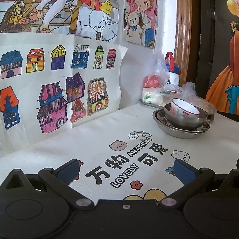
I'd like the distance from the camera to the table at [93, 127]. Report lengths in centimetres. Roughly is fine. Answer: 37 cm.
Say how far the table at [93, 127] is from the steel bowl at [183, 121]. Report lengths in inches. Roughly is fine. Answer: 9 in.
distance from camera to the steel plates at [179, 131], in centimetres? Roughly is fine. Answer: 32 cm.
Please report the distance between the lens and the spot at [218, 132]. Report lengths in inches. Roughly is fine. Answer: 15 in.
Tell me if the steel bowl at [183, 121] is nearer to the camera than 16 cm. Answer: No.
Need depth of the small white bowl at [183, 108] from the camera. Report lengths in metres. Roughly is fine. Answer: 0.37 m.
